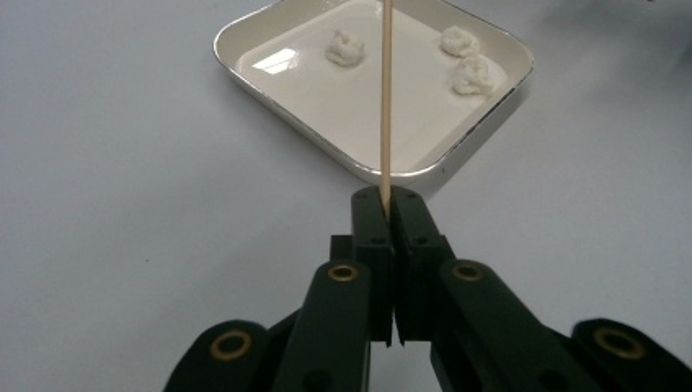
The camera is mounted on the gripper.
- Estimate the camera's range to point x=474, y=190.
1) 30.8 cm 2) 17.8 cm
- 2)
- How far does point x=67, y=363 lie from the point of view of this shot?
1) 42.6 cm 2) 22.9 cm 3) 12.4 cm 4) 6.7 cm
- 3)
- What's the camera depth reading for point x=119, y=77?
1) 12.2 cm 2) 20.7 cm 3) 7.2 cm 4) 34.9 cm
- 2)
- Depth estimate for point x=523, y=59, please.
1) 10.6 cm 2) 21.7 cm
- 2)
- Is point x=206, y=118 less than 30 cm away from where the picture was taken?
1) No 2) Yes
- 2)
